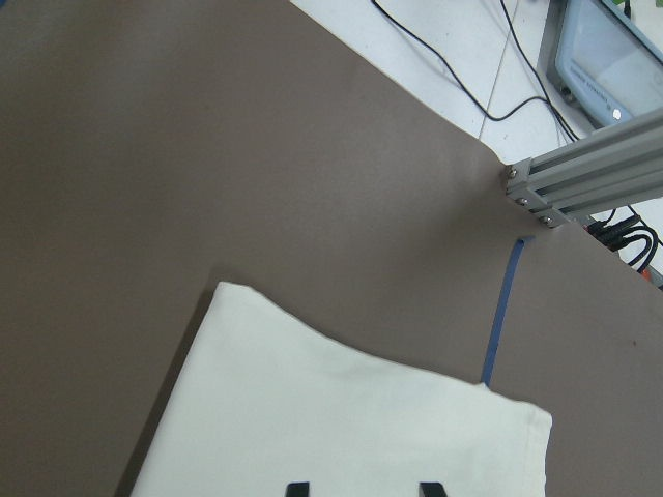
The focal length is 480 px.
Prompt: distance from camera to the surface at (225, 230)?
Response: Around 298 millimeters

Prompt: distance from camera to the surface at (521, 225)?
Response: Around 432 millimeters

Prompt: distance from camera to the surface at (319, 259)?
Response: Around 327 millimeters

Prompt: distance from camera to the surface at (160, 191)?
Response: Around 283 millimeters

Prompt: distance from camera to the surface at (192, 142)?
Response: Around 298 millimeters

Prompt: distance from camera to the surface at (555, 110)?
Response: Around 671 millimeters

